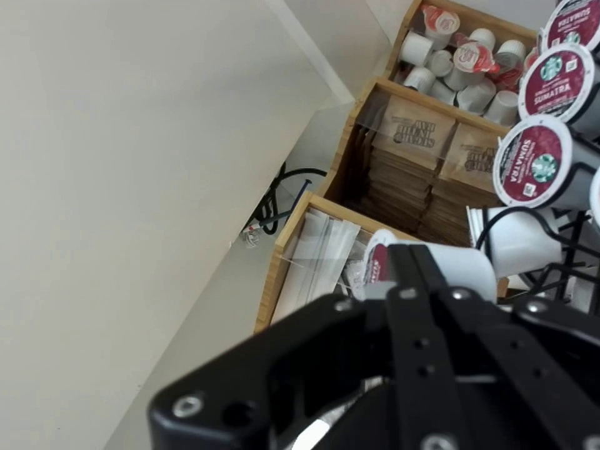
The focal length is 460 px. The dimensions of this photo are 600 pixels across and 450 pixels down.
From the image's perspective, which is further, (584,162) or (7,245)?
(7,245)

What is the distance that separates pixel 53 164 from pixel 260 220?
573 mm

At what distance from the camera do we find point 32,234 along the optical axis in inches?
12.88

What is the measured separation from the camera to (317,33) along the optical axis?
0.470 m

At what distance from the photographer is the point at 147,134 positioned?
1.238 ft

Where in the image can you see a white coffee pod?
[465,269]

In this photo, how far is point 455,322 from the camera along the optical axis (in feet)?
0.371

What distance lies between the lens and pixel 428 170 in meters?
0.415

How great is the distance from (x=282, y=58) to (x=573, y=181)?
12.65 inches

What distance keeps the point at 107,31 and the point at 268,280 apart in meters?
0.226

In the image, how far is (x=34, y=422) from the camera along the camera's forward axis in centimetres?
33.2

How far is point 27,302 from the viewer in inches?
12.85

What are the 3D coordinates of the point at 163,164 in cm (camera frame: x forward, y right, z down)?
(38.6, -11.3, -5.0)

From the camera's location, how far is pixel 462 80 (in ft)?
1.565

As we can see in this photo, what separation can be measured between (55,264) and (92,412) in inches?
4.62

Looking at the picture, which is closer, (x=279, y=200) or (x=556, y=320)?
(x=556, y=320)

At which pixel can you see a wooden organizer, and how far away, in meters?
(351, 215), 0.359 meters

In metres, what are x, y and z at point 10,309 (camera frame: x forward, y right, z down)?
(0.319, -0.195, 0.057)

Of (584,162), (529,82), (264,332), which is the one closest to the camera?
(264,332)
